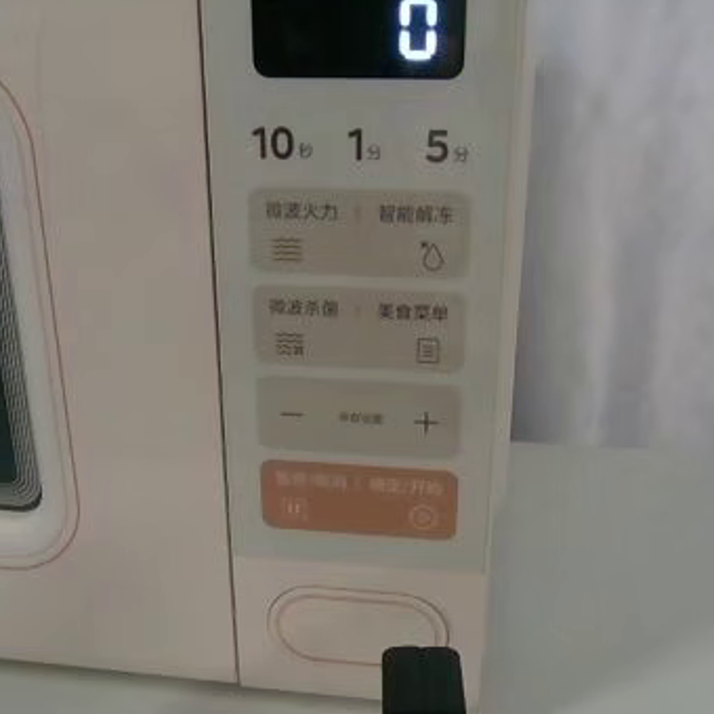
Prompt: Guess the length of the button at pixel (322, 624).
A) 11.5 cm B) 5.8 cm C) 2.9 cm
Response: B

Prompt: the depth at the button at pixel (322, 624)?
A) 53.6 cm B) 27.0 cm
Response: B

